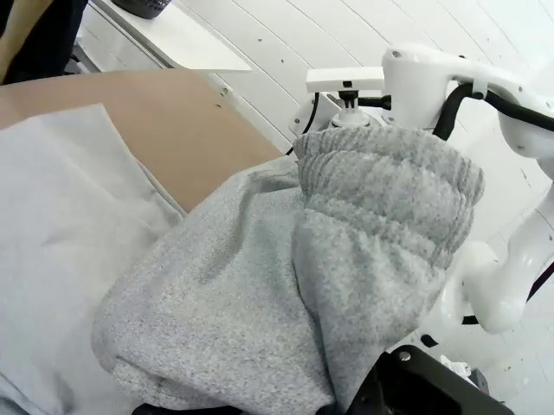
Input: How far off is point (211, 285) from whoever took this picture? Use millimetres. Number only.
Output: 97
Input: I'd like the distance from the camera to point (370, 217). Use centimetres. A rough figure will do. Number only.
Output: 9
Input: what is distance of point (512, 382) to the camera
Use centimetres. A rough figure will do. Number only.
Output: 159
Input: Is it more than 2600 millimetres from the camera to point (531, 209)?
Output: no
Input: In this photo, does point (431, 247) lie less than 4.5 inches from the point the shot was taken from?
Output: yes
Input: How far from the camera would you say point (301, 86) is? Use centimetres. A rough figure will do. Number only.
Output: 154
